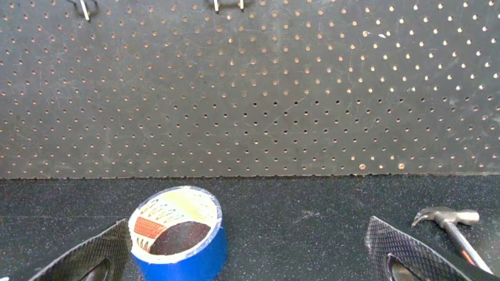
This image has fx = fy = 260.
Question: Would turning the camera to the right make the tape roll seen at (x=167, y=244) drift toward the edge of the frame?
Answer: Yes.

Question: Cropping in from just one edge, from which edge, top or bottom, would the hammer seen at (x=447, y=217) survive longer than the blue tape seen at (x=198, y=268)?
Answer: Bottom.

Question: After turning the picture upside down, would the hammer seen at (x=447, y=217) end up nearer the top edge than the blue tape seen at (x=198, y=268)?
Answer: No.

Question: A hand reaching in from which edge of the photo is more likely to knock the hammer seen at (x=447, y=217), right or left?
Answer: Right.

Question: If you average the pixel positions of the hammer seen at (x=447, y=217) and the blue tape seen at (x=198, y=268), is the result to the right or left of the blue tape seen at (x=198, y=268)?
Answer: Right.

